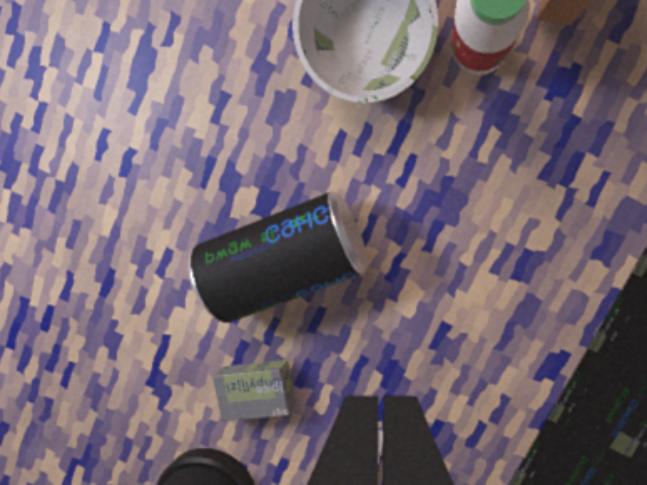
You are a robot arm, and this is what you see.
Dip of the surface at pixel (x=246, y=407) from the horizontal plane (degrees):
0
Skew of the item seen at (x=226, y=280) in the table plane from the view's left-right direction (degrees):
22
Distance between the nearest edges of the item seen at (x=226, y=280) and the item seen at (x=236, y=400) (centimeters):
4.7
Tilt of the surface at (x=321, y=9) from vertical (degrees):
30
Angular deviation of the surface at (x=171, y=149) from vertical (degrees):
90
